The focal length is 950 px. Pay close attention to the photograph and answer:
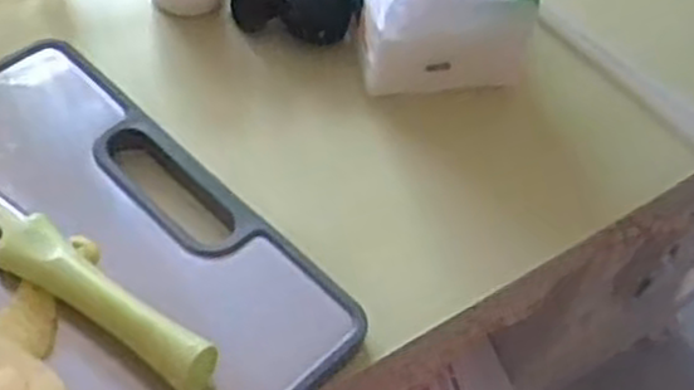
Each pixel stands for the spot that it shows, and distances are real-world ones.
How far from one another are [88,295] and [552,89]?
0.295 m

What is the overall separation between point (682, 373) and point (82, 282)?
32.87 inches

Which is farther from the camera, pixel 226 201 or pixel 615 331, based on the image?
pixel 615 331

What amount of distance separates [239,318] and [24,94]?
17.0 cm

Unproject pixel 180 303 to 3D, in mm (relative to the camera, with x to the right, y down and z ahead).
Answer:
(-78, 51, 443)

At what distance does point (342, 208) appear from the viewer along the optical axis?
50.1cm

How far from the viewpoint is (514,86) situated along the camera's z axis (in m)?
0.549

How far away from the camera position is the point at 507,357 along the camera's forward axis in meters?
0.827

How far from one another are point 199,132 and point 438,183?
0.133m

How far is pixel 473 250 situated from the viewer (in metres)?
0.491

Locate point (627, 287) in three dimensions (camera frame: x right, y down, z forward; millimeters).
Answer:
(231, 76, 788)

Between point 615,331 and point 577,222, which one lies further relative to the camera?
point 615,331

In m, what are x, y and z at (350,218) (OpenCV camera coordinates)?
(0.002, 0.012, 0.498)

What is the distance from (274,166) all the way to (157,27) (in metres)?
0.125

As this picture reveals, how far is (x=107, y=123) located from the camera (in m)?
0.487

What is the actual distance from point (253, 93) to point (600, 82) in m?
0.210

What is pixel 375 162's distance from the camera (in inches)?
20.47

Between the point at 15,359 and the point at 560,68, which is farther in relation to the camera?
the point at 560,68

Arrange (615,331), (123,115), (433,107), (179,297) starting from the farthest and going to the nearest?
1. (615,331)
2. (433,107)
3. (123,115)
4. (179,297)

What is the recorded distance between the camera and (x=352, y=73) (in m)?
0.545

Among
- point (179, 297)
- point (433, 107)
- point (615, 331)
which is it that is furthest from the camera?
point (615, 331)

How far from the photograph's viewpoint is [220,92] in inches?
20.96

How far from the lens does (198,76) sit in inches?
21.20
